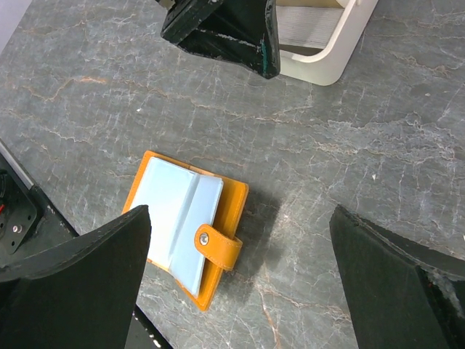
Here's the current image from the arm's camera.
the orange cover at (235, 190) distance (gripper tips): 0.099 meters
